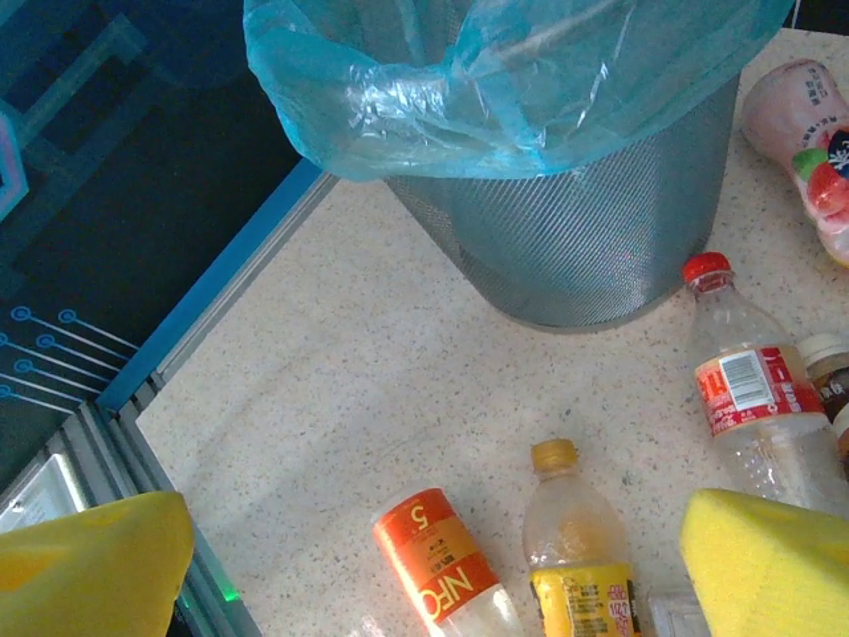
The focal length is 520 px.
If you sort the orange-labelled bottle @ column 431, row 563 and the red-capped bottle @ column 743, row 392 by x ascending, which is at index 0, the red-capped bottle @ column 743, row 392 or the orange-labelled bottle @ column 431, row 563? the orange-labelled bottle
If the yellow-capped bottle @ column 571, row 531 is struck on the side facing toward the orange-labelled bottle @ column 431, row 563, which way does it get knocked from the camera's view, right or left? right
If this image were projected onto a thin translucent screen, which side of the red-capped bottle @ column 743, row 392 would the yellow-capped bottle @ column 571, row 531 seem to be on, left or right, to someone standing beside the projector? left
